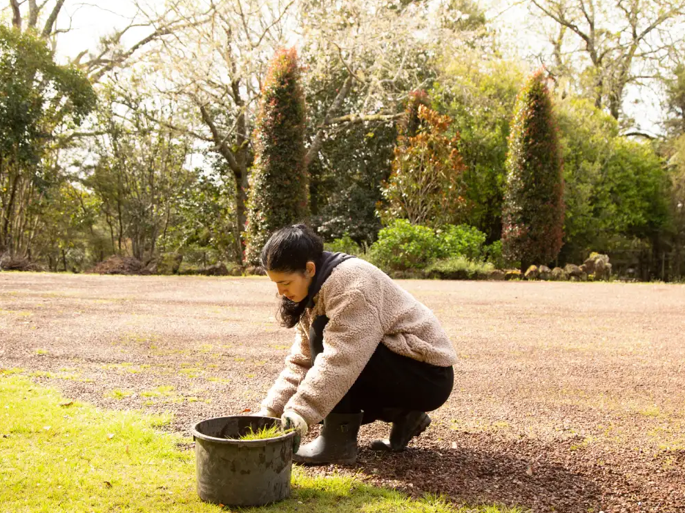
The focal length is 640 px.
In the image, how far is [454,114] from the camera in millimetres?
16825

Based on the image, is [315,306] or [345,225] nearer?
[315,306]

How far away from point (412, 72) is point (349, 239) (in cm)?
569

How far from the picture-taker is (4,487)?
2.05m

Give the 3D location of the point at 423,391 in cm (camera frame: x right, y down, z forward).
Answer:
(31, 52, 244)

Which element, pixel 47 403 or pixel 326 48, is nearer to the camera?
pixel 47 403

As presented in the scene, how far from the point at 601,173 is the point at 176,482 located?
1685 cm

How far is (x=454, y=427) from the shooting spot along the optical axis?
2957mm

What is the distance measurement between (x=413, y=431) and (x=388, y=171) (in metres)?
14.4

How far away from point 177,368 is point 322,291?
6.64 feet

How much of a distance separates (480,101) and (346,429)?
15.3m

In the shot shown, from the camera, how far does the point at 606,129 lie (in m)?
18.0

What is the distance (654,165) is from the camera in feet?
58.4

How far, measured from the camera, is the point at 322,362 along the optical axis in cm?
223

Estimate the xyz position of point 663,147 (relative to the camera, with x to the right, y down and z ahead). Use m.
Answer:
(10.46, -3.57, 21.03)

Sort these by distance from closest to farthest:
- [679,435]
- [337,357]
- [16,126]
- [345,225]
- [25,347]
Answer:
1. [337,357]
2. [679,435]
3. [25,347]
4. [16,126]
5. [345,225]

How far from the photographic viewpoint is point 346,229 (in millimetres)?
15051

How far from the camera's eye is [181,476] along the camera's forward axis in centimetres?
227

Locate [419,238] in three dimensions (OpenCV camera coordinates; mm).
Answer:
(1505, -358, 12513)

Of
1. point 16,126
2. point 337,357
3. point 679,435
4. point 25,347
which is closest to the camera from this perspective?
point 337,357

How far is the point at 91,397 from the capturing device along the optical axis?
3191mm

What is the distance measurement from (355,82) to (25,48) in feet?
26.6

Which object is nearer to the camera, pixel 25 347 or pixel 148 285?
pixel 25 347
